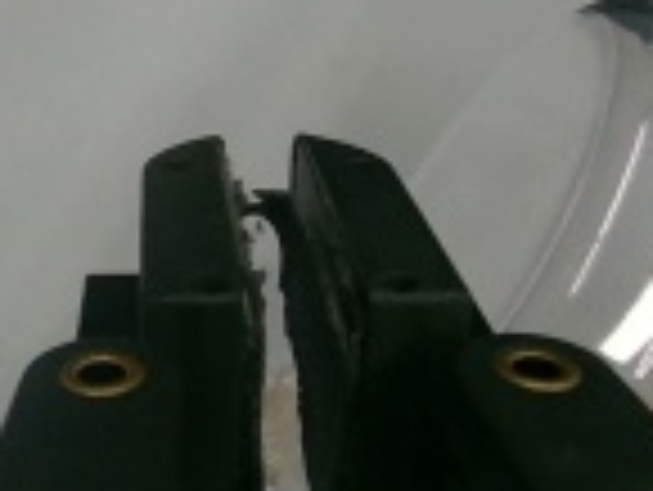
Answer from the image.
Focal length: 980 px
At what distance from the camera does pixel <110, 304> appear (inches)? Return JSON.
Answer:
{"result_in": 3.8}
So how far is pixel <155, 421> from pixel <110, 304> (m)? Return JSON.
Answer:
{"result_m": 0.029}
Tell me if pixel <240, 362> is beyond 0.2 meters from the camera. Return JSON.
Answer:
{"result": false}
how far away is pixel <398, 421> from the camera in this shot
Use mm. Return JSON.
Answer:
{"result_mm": 84}
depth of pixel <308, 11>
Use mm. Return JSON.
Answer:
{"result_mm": 355}
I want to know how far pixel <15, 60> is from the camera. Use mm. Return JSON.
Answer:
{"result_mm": 299}
